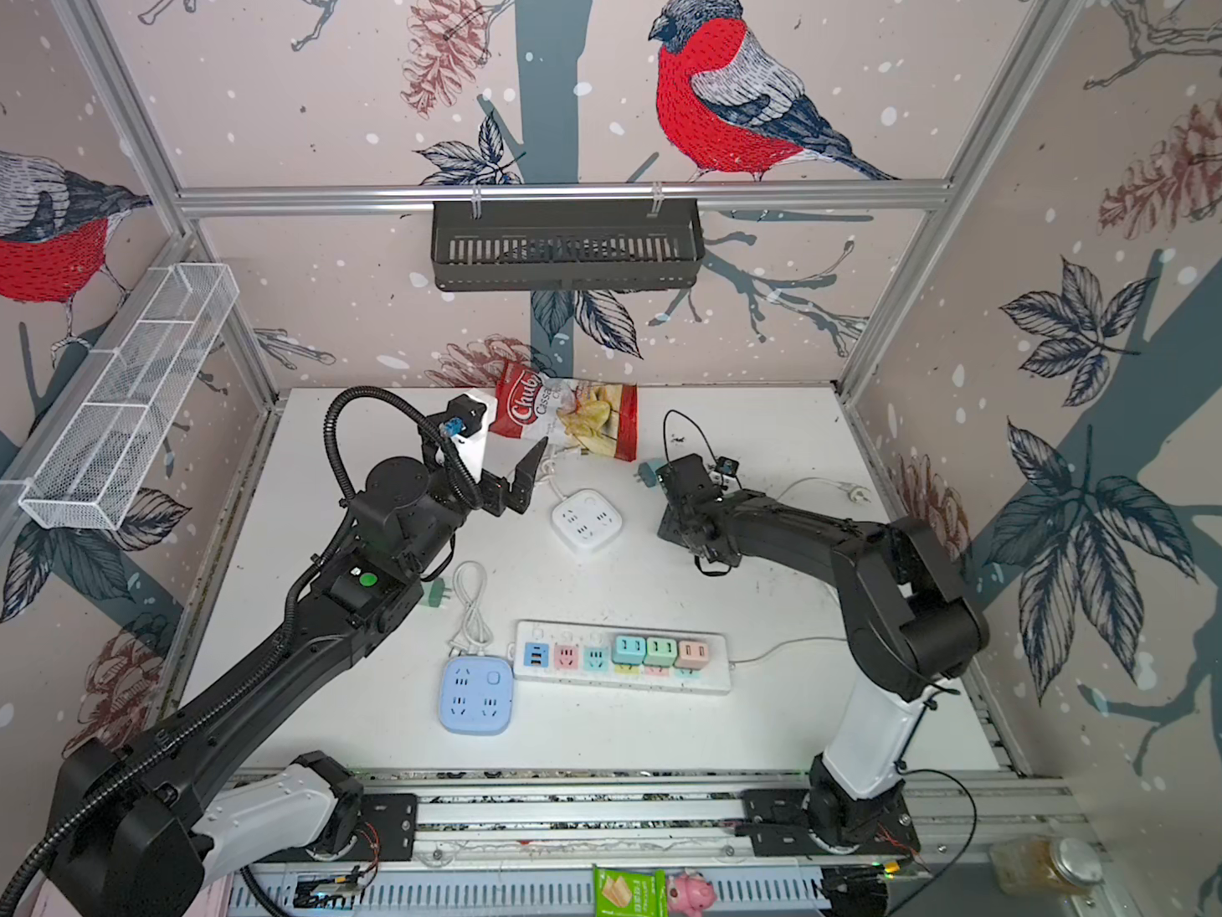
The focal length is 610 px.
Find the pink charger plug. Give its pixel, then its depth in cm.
(693, 654), 81.8 cm
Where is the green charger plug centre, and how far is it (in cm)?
(660, 652), 82.0 cm
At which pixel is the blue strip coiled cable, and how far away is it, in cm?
(476, 631), 90.3 cm
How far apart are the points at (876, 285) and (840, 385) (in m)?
0.232
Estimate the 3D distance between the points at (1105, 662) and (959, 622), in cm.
38.0
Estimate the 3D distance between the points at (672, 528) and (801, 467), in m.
0.352
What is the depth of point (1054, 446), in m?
0.754
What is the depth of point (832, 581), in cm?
53.3
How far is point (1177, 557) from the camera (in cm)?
61.3
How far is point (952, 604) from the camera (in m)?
0.515
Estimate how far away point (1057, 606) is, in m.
0.766
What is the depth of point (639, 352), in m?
1.229
